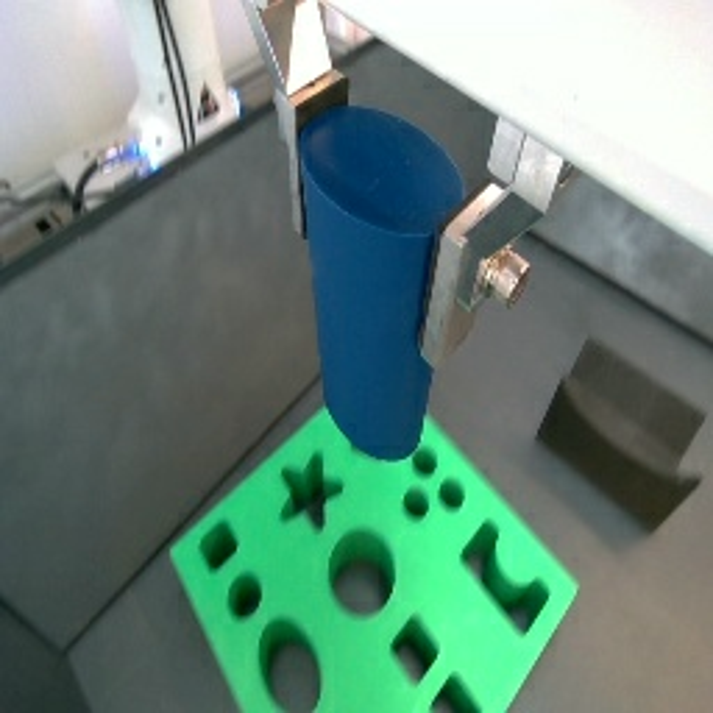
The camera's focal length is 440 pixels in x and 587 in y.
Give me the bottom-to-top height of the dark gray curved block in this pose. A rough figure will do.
Its top is 64 mm up.

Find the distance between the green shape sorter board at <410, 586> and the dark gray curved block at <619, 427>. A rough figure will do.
Estimated: 274 mm.

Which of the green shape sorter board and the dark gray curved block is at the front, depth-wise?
Closer: the green shape sorter board

